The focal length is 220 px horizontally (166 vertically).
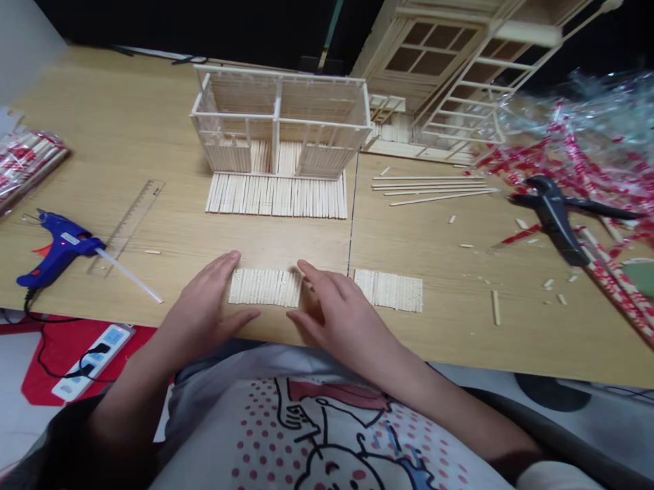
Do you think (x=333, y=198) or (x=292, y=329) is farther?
(x=333, y=198)

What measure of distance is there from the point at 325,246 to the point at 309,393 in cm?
22.1

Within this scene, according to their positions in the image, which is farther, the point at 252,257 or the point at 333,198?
the point at 333,198

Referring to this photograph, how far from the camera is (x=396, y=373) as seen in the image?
0.704ft

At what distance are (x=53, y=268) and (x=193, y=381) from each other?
30.2 centimetres

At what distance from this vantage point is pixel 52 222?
196mm

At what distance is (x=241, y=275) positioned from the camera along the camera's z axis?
27.1 cm

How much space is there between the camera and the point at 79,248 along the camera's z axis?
0.661ft

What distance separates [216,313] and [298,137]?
36.6 centimetres

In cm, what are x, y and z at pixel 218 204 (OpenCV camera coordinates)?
(-16.0, -8.1, 29.4)

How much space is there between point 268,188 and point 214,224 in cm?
11.1

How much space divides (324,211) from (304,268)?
138mm

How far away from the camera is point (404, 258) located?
1.175 ft

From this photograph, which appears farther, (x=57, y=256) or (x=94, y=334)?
(x=94, y=334)

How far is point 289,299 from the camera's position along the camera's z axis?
280mm

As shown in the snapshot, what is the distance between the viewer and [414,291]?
1.108 ft

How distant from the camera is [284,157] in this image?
352 millimetres

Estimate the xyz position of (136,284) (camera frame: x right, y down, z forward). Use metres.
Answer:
(-0.246, 0.069, 0.226)

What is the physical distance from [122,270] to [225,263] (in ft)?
0.503

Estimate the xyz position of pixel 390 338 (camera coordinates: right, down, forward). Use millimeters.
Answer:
(57, 118, 229)

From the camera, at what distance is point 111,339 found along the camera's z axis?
0.360 meters
